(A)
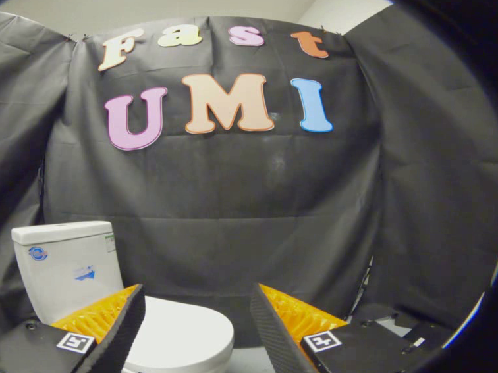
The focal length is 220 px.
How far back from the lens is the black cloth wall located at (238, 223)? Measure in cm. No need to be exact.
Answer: It's about 82 cm away.
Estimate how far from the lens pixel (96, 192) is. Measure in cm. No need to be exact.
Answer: About 75 cm.
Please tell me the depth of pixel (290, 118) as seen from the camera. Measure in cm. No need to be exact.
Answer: Somewhere near 83 cm.
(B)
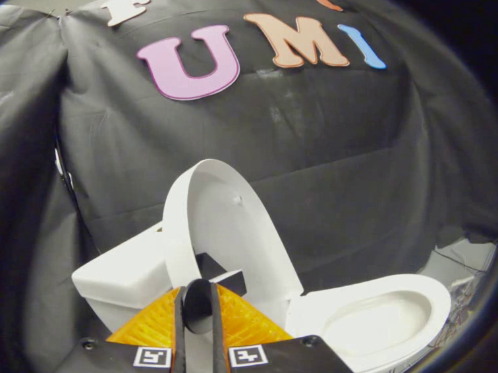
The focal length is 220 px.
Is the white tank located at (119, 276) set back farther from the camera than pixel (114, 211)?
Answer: No
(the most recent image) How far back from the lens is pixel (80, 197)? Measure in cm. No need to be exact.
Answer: The depth is 47 cm.
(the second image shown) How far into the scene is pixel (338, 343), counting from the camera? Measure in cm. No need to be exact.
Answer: Depth: 27 cm.
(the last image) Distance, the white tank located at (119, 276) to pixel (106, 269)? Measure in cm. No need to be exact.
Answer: I'd say 3 cm.
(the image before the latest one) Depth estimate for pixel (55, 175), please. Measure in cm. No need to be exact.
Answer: Approximately 67 cm.
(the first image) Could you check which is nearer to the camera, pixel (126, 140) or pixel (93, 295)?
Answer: Should be pixel (93, 295).
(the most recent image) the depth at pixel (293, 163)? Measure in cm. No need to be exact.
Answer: Roughly 64 cm.
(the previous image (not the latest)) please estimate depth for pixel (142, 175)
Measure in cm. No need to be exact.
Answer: Depth: 78 cm.
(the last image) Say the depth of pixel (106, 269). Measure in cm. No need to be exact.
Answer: Estimated at 16 cm.
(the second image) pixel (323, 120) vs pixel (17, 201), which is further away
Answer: That would be pixel (323, 120).
